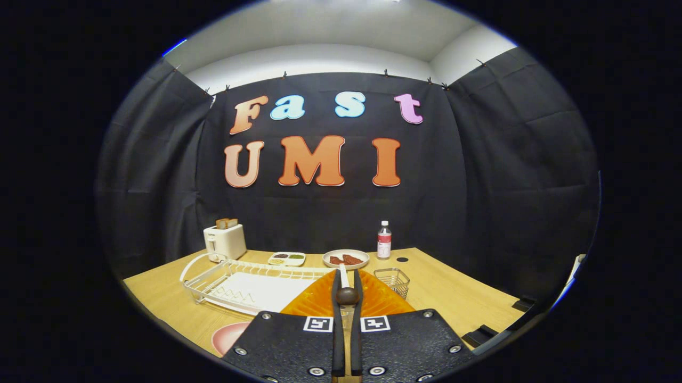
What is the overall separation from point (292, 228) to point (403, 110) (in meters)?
1.030

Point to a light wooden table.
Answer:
(459,298)

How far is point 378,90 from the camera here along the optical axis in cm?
92.5

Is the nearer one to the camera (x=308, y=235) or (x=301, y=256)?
(x=301, y=256)

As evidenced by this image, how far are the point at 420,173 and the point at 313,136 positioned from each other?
0.635m

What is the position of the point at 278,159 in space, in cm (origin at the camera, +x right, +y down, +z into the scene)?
(-35.6, -24.1, 87.7)

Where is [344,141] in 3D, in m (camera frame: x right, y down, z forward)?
(-0.002, -0.356, 0.897)

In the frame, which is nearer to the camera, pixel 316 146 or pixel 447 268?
pixel 447 268

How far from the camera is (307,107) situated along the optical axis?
90.1cm

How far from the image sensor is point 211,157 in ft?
2.823

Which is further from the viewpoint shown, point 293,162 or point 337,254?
point 293,162

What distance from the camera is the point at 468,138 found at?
2.766 feet

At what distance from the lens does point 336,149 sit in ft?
2.927

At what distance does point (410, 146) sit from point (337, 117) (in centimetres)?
46.1

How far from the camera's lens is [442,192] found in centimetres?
89.2

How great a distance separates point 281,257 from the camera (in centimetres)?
68.4

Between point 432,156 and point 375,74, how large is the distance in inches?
31.35

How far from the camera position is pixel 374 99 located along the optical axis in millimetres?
921
